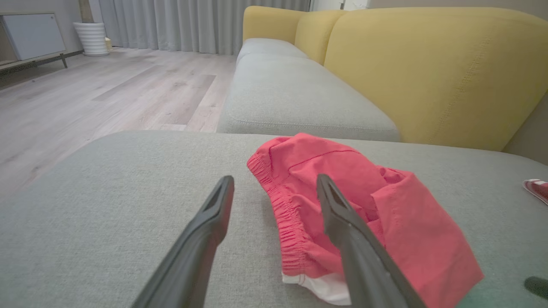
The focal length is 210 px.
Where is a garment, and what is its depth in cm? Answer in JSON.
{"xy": [417, 232], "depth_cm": 16.7}
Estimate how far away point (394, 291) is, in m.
0.05
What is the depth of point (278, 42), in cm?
224.7
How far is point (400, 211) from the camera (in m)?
0.17
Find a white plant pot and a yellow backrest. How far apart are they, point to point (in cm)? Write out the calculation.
White plant pot: pixel (90, 31), depth: about 239.9 cm
Yellow backrest: pixel (446, 64), depth: about 55.4 cm
Offset in the image plane: about 301.2 cm
Depth offset = 239.9 - 55.4 = 184.5 cm
Total distance = sqrt(offset in the image plane^2 + depth offset^2) = sqrt(301.2^2 + 184.5^2) = 353.2 cm
